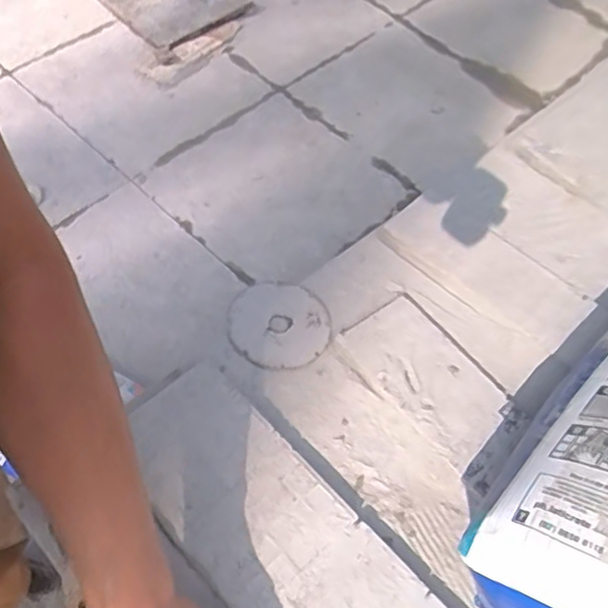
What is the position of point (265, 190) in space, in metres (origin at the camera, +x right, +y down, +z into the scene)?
(-0.111, -0.311, 1.721)

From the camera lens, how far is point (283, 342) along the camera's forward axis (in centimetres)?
62.1

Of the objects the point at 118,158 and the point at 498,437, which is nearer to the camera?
the point at 498,437

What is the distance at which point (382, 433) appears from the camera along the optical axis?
1.886ft

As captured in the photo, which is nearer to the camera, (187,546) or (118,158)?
(187,546)

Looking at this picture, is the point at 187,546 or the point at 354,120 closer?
the point at 187,546

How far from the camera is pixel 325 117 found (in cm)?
194.3

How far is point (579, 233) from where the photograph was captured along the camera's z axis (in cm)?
74.6

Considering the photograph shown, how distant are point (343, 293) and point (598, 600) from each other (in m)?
0.377

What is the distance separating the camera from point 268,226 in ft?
5.424

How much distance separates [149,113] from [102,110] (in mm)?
152

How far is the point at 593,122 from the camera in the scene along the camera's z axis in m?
0.796

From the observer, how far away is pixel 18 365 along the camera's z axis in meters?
0.310

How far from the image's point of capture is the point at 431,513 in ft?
1.756

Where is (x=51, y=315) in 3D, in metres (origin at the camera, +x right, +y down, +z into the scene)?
(-0.136, 0.006, 0.314)

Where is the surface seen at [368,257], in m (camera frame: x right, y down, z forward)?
(0.071, -0.051, 0.704)

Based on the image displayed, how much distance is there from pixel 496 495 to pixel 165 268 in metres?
1.215

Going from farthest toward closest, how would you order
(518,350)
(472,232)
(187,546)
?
(472,232)
(518,350)
(187,546)

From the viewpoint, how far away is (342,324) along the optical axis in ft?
2.098

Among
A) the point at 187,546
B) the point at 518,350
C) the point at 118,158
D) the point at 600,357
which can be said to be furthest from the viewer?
the point at 118,158

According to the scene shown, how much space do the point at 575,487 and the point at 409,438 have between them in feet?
0.559

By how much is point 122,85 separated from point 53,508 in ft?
6.173
